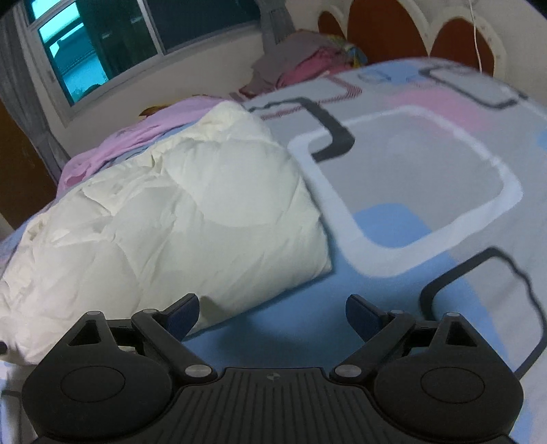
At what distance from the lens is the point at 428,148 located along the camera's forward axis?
0.266 meters

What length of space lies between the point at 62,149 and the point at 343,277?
2.173 meters

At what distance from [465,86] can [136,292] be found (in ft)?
2.259

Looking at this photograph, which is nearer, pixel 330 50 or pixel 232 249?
pixel 232 249

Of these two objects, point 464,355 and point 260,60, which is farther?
point 260,60

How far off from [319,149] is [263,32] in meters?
1.719

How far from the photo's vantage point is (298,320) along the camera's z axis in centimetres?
17.7

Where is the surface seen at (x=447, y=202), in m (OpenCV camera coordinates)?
(0.170, -0.033, 0.208)

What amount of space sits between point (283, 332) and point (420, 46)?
4.238 feet

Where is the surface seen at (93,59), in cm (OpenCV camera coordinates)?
(-129.4, -126.8, 115.5)

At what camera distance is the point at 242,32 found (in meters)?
1.385

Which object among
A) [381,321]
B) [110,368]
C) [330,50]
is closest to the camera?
[110,368]

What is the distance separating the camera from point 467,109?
0.314m

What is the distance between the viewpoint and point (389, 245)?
0.197 m

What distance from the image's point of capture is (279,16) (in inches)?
50.88

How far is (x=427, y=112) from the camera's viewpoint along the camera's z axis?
32.4 centimetres

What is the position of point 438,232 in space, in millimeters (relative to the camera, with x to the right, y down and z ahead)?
(144, -3, 191)

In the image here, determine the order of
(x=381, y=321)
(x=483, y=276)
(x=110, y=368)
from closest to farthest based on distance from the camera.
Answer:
(x=110, y=368) < (x=381, y=321) < (x=483, y=276)

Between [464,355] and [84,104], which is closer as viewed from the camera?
[464,355]

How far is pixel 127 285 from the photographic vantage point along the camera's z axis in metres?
0.177

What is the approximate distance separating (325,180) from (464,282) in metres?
0.176

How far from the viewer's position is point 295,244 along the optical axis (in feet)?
0.619

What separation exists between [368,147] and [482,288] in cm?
21.6
